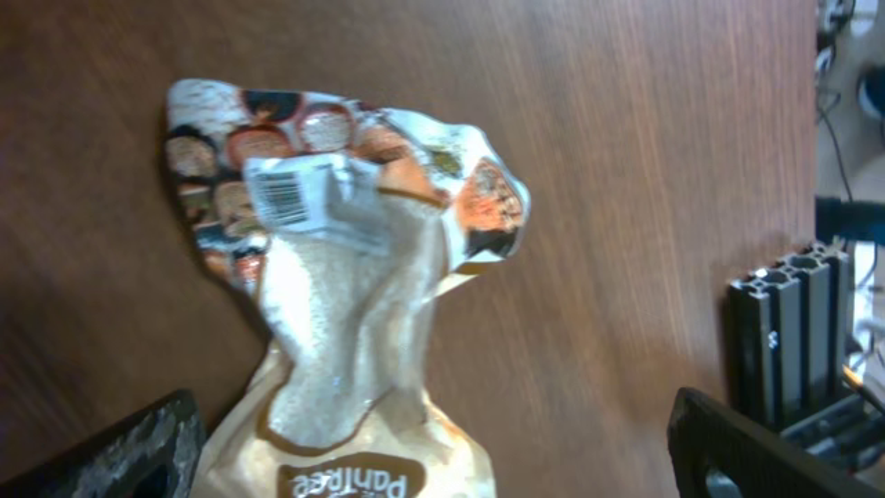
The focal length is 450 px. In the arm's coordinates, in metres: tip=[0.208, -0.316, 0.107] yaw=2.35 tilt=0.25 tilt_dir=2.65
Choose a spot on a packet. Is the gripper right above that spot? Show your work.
Packet: at (354, 201)
Spot straight below the gripper: (389, 268)
Offset right in the image ≈ -0.011 m
Offset up in the image ≈ 0.025 m
Image right, in the arm's axes = (cos(yaw), sin(yaw)) = (cos(2.35), sin(2.35)) = (-0.703, 0.711)
Image up, in the arm's axes = (-sin(yaw), cos(yaw)) = (-0.711, -0.703)
Move = offset right × image right + offset up × image up = -0.011 × (-0.703, 0.711) + 0.025 × (-0.711, -0.703) = (-0.010, -0.025) m
Goal = tip + move = (0.208, -0.316) + (-0.010, -0.025) = (0.198, -0.341) m
Distance to move = √((-0.010)² + (-0.025)²) = 0.027 m
Lined up (within 0.02 m)? 0.027 ≥ 0.02, so no
